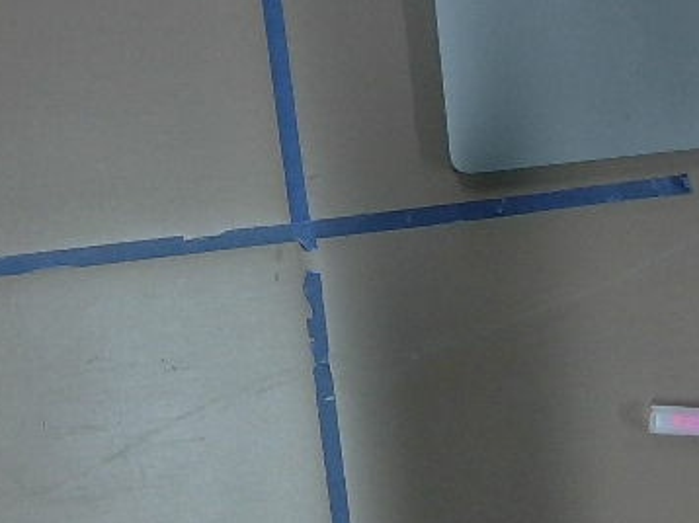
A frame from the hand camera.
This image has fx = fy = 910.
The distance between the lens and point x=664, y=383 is 0.485 m.
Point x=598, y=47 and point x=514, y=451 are 0.217 m apart.
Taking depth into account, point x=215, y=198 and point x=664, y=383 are 0.260 m apart.
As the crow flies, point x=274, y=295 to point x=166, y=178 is 0.082 m.
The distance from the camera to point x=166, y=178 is 0.474 m.
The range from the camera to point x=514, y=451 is 0.488 m.
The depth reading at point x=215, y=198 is 0.475 m.
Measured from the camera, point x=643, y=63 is 0.459 m away.
